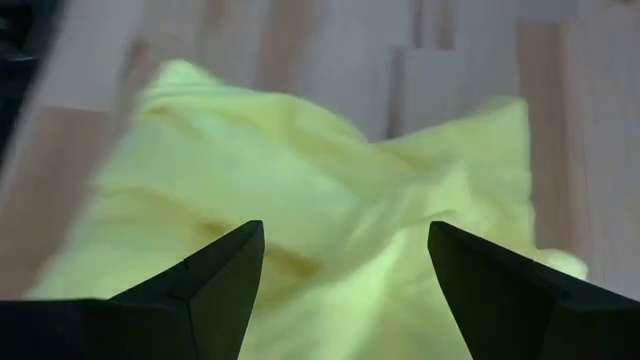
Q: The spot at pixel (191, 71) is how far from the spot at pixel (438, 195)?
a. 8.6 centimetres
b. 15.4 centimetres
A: b
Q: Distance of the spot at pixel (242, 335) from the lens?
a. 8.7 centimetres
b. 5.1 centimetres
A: a
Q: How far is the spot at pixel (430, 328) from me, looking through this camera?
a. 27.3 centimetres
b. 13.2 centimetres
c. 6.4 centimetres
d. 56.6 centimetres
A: b
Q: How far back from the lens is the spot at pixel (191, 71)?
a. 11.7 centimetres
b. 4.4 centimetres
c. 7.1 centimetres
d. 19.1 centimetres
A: d
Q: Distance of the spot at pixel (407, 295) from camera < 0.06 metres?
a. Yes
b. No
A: b
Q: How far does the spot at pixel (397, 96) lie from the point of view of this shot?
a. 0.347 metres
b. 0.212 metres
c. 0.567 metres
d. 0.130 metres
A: b
